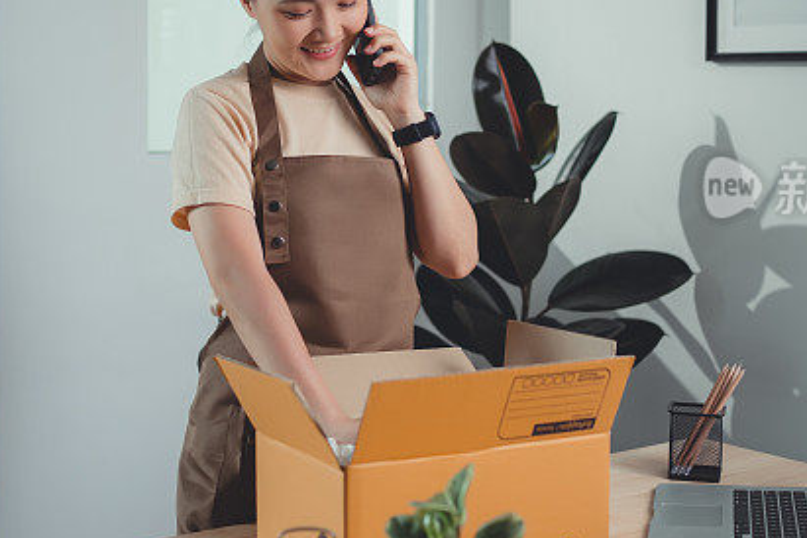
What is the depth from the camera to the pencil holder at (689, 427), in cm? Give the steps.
Opposite edges: (695, 402), (695, 481)
Real size across the view ≈ 12.7 cm
Apparent size = 481 − 402 = 79 px
Focal length ≈ 1370 px
Depth = focal length × real size / apparent size = 1370 × 12.7 / 79 = 220.2 cm
